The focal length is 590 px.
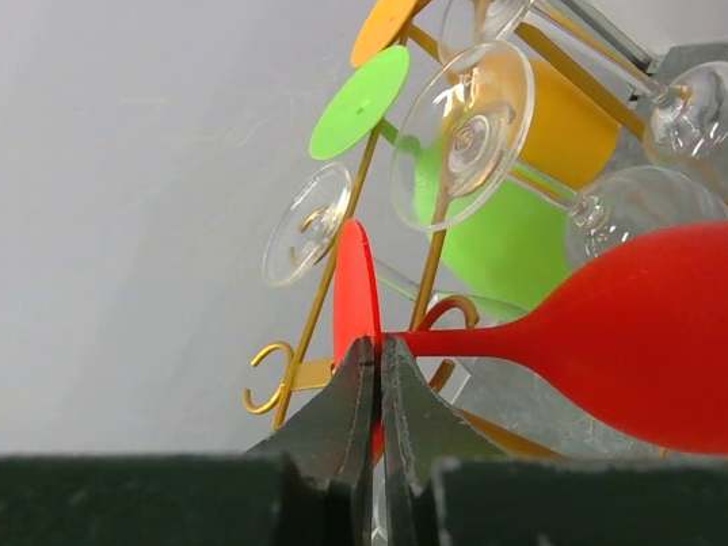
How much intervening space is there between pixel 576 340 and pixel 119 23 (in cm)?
57.2

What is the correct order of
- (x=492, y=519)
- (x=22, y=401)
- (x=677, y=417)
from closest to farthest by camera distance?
(x=492, y=519) < (x=677, y=417) < (x=22, y=401)

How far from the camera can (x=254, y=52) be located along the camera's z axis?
610 mm

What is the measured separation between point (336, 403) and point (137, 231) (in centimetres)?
58.3

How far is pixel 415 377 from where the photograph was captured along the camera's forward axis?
111 mm

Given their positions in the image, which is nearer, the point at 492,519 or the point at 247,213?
the point at 492,519

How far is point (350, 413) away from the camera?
0.093 metres

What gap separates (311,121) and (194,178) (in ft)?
0.457

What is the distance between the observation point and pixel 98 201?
610 millimetres

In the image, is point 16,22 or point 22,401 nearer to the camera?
point 16,22

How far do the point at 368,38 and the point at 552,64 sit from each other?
11.4 cm

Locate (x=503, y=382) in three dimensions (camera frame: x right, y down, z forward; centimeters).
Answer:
(15.7, 12.3, 64.9)

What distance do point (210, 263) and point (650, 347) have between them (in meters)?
0.570

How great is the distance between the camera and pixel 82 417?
667 mm

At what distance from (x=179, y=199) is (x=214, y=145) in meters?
0.069

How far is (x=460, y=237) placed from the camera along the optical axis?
0.338 metres

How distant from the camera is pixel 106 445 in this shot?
2.243 feet

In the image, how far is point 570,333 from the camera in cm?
15.1

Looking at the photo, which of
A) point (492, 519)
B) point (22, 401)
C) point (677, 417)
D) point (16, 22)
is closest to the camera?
point (492, 519)

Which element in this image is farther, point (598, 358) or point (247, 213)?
point (247, 213)

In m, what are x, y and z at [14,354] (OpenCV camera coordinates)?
(-0.370, 0.086, 0.629)

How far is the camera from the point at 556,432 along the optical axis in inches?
21.69

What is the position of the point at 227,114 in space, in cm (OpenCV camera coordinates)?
(-14.2, -16.6, 62.0)
